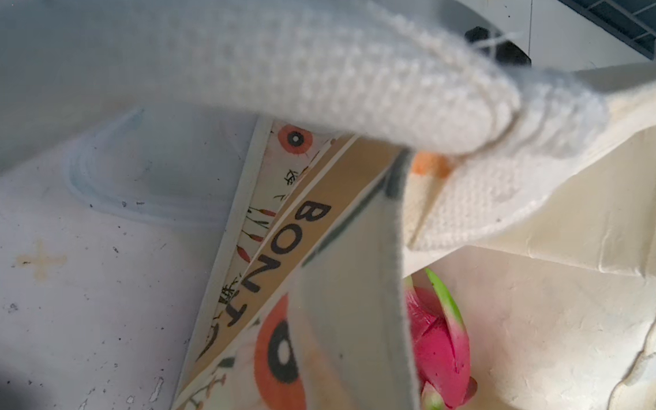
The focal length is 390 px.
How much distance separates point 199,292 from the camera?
30.2 cm

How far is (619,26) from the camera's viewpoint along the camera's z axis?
0.549 meters

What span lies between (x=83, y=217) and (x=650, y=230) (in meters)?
0.316

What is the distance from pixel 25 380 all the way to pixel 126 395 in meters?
0.057

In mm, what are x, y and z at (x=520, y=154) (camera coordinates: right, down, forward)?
(32, -7, 61)

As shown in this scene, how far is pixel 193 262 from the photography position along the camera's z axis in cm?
30.2

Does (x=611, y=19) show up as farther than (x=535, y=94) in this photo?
Yes

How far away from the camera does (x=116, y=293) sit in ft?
0.929

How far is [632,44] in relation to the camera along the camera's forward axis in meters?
0.569

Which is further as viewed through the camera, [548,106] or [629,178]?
[629,178]

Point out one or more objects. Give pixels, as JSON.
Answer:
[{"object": "dragon fruit", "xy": [440, 343]}]

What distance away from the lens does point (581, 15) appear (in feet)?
1.693

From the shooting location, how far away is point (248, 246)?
31.1 centimetres

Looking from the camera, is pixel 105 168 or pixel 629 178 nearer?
pixel 629 178

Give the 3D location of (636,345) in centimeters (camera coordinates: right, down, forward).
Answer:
(17.0, 7.2, 18.5)

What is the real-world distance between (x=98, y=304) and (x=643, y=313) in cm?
33.0

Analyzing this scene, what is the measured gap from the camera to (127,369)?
0.922 feet

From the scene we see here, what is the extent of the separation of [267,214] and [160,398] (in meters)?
0.146
